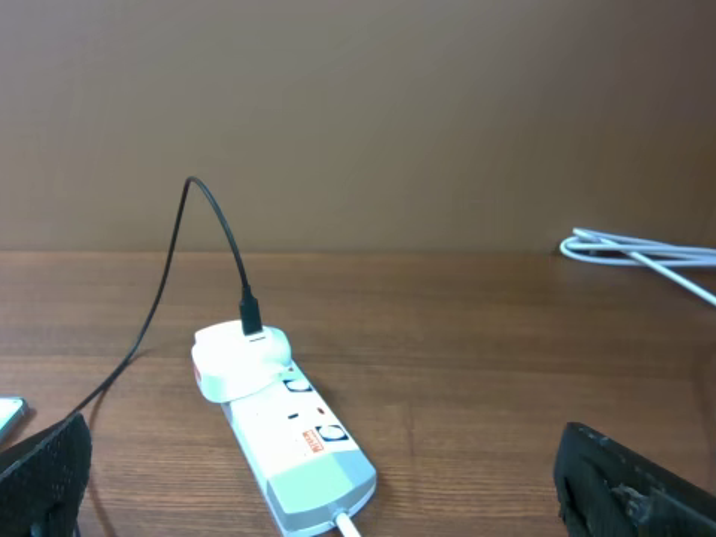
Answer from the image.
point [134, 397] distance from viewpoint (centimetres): 37.2
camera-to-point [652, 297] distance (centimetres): 55.7
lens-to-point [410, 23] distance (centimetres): 53.7
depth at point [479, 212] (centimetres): 64.4
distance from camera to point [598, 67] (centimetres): 57.1
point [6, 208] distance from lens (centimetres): 59.8
